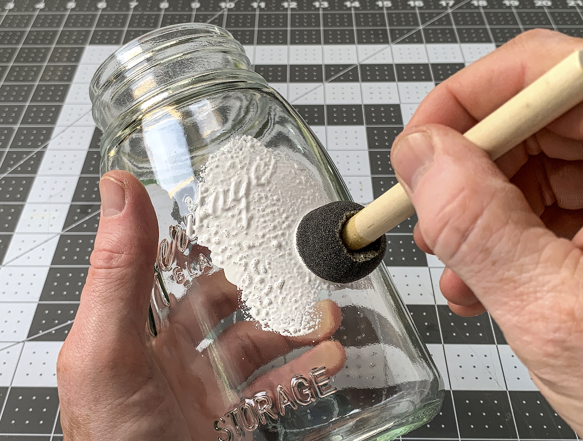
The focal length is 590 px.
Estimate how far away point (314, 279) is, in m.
0.214
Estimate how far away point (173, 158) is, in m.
0.223
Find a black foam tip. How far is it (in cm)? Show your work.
Location: (333, 246)
Endpoints: (305, 216), (368, 274)
Size in pixels = √((368 - 305)² + (274 - 216)²) = 86 px
Real size ≈ 3.0 cm
Distance from the camera = focal length · real size / size in pixels = 590 · 3.0 / 86 = 20.6 cm
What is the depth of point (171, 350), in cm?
23.6
